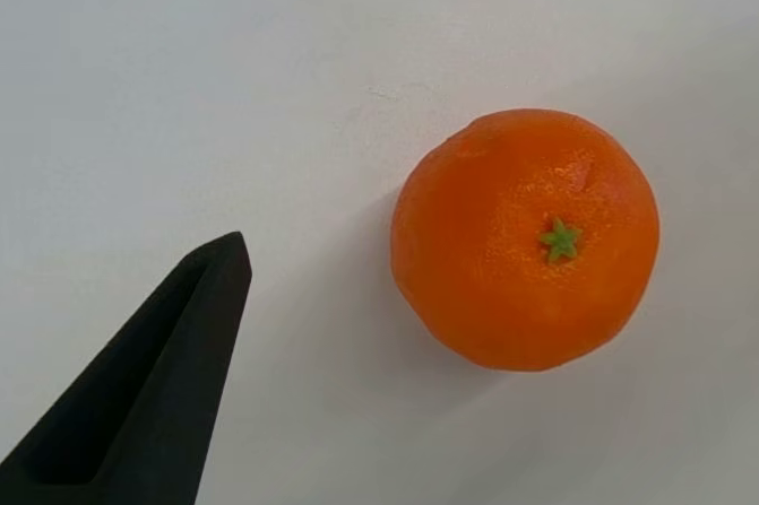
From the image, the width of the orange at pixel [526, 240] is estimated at 0.073 meters.
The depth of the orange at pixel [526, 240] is 0.183 meters.
